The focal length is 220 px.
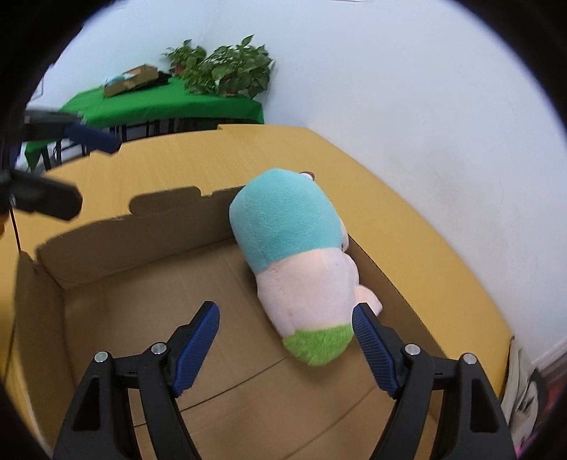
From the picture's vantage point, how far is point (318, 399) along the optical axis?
6.58 inches

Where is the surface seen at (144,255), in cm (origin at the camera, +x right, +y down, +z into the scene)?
(-16.8, 1.2, 22.2)

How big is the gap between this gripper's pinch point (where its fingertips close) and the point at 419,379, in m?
0.09

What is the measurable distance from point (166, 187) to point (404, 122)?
637mm

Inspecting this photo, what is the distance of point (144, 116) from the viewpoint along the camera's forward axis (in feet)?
2.13

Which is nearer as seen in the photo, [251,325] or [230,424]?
[230,424]

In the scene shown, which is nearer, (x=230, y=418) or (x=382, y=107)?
(x=230, y=418)

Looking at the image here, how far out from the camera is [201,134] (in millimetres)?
463

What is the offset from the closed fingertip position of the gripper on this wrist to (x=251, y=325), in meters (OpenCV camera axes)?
(-0.034, 0.042, 0.073)

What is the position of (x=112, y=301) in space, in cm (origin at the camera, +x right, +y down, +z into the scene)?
(-17.8, 5.9, 16.8)

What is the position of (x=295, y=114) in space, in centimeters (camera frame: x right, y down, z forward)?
(4.3, -55.5, 80.5)

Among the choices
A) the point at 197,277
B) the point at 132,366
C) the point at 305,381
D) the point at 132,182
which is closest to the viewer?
the point at 132,366

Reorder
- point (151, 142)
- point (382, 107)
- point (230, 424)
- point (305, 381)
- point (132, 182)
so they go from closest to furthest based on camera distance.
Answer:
1. point (230, 424)
2. point (305, 381)
3. point (132, 182)
4. point (151, 142)
5. point (382, 107)

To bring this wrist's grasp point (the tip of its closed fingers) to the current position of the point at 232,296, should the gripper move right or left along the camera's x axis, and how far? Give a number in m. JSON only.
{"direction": "left", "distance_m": 0.055}

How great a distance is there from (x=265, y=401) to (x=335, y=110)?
2.697 feet

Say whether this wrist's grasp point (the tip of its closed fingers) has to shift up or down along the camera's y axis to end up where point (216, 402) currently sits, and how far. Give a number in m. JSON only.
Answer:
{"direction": "down", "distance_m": 0.099}

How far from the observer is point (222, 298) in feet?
0.69

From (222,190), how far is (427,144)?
571mm

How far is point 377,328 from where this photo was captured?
0.09 meters

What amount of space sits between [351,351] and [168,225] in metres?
0.25

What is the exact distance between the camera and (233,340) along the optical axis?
0.19m

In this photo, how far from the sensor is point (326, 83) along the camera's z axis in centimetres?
63.7

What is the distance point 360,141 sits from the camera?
0.63 metres

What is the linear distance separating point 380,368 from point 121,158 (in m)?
0.50

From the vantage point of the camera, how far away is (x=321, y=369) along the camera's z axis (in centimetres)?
18.9

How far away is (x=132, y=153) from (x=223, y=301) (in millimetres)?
383

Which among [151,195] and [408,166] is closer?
[151,195]
